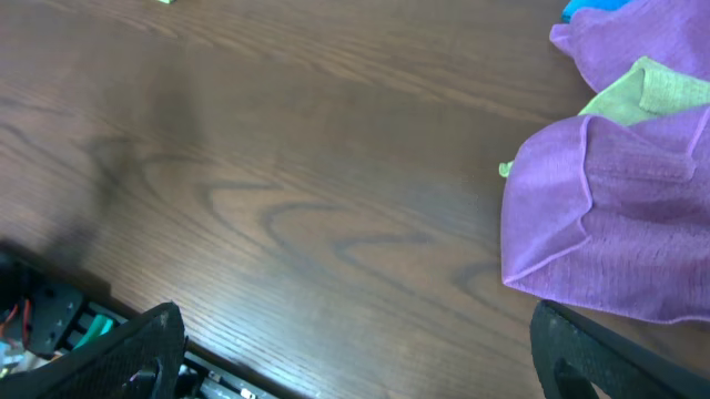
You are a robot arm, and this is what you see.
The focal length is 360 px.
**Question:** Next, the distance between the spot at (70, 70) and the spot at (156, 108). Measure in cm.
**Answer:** Estimated: 19.4 centimetres.

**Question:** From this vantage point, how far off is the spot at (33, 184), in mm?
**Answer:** Somewhere near 510 millimetres.

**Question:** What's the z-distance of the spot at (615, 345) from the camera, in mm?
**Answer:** Approximately 68 millimetres.

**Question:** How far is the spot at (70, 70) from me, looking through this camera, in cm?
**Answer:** Maybe 58.1 centimetres.

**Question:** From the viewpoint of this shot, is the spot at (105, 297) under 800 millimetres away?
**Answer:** Yes

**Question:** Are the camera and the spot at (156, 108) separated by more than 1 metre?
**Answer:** No

